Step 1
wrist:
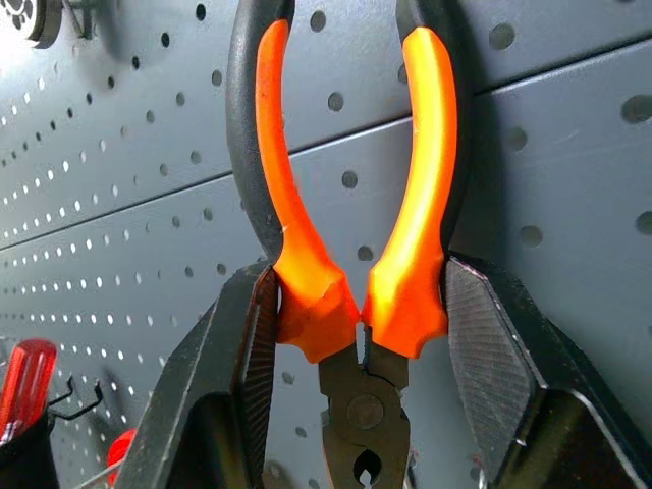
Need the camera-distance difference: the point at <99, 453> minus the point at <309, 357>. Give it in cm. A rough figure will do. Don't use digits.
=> Twenty-one centimetres.
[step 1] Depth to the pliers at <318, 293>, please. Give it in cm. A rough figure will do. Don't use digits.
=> Nine centimetres.
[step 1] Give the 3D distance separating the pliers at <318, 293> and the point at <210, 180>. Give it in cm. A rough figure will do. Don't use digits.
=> Eleven centimetres.
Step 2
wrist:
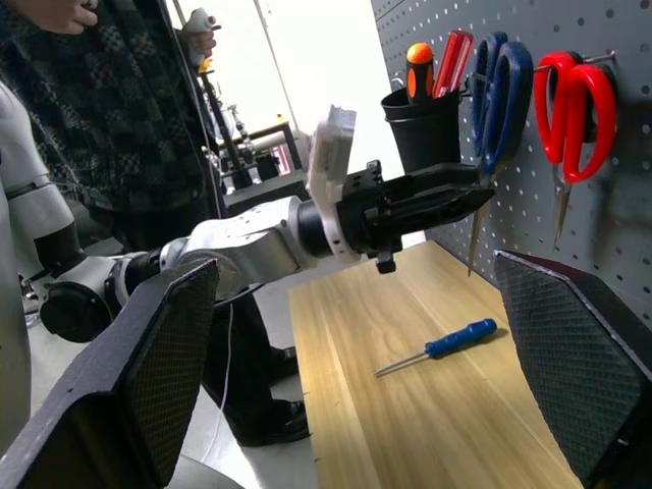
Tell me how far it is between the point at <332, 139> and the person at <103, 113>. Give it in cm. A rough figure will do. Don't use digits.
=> Seventy-four centimetres.
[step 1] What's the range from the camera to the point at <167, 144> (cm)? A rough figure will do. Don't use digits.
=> Eighteen centimetres.
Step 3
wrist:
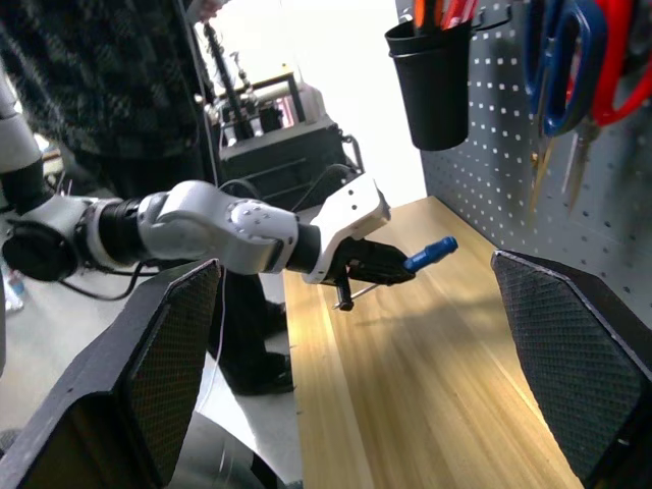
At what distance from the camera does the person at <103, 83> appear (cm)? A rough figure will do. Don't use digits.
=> Seventy-six centimetres.
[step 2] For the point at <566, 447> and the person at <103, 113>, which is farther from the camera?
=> The person at <103, 113>.
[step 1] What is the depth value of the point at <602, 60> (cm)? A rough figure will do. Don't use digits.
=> Nine centimetres.
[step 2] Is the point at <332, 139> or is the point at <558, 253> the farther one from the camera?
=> The point at <558, 253>.
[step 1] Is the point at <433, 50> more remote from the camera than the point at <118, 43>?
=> No.
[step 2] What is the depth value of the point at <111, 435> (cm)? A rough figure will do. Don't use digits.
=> Six centimetres.
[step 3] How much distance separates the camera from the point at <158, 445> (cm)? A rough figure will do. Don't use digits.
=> Seven centimetres.
